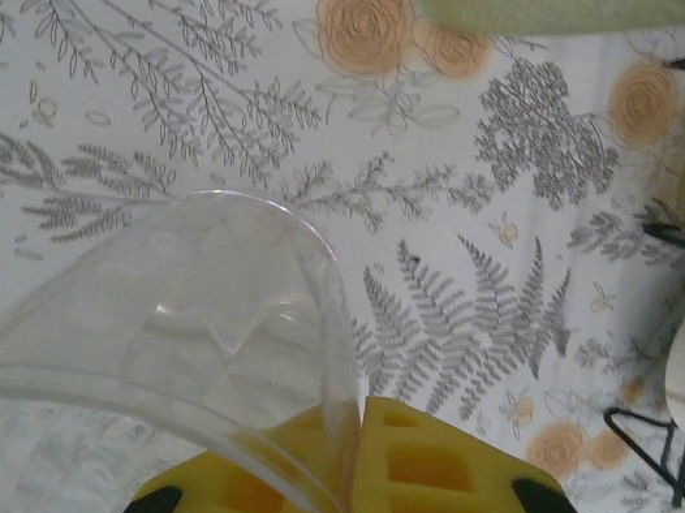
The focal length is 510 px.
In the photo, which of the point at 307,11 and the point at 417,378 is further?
the point at 417,378

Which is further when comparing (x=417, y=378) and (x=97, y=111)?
(x=417, y=378)

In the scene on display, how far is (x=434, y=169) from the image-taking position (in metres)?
0.22

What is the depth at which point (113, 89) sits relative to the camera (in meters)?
0.18

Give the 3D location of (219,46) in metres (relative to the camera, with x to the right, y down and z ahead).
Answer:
(-0.046, -0.078, 0.185)

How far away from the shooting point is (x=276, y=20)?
18.8 cm

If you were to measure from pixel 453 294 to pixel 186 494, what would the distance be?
7.70 inches

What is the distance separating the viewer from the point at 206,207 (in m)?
0.20

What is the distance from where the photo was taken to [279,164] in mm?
203

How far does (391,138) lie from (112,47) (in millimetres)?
112

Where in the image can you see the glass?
(176,318)

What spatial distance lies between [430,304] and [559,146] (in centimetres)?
9.6

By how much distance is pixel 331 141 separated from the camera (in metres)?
0.21

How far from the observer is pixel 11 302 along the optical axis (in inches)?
7.41

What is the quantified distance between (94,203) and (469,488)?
171mm

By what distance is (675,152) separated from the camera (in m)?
0.26

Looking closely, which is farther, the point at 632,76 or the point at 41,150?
the point at 632,76

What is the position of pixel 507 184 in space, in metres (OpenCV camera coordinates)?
(0.077, -0.034, 0.236)
